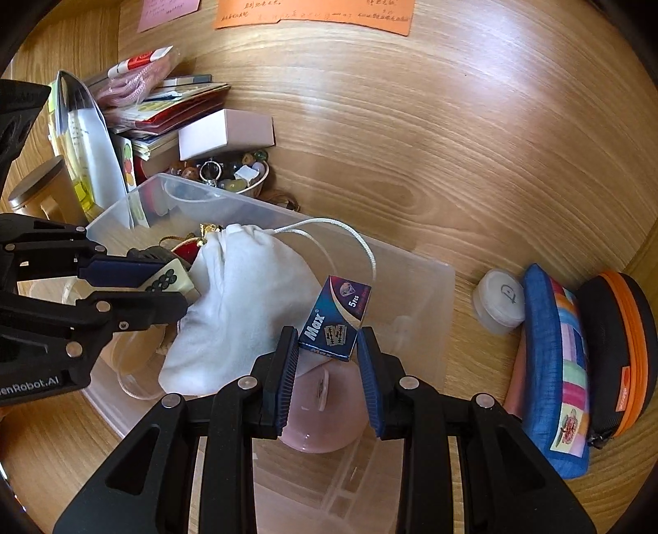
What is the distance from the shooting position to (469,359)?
18.9cm

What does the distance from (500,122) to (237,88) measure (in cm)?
26.4

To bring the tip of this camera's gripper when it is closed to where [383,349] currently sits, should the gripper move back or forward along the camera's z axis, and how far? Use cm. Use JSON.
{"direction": "forward", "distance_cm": 5.6}

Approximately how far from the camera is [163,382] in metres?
0.108

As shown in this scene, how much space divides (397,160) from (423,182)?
0.104 feet

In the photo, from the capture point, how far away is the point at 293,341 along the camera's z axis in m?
0.107

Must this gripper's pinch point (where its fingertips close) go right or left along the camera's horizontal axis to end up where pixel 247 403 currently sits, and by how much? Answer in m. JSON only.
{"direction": "left", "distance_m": 0.026}

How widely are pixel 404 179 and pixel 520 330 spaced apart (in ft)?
0.660

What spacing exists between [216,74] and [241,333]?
0.290 meters

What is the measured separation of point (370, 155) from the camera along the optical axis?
21.8cm

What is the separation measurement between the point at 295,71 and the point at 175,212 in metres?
0.180

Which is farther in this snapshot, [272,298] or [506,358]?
[506,358]

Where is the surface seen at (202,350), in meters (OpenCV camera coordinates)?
(-0.060, 0.037, 0.110)

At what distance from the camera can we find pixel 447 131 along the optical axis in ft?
0.565

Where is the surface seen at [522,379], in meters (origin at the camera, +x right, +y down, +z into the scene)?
(0.168, 0.090, 0.154)

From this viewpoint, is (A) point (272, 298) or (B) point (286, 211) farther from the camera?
(B) point (286, 211)

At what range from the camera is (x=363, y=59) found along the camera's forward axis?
157mm

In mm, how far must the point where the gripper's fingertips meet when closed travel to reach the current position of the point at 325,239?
68

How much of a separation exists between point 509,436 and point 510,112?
0.220 meters

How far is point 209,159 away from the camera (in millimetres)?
220

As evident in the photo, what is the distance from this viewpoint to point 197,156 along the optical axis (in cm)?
20.6

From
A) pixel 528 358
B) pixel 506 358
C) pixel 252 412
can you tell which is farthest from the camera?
pixel 506 358

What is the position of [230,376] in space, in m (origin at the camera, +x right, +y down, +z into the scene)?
(-0.041, 0.045, 0.100)

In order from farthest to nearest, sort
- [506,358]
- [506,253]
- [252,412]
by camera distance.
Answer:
1. [506,253]
2. [506,358]
3. [252,412]

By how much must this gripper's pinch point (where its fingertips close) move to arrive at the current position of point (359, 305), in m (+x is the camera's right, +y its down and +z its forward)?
(0.017, -0.019, 0.007)

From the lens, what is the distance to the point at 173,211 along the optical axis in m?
0.216
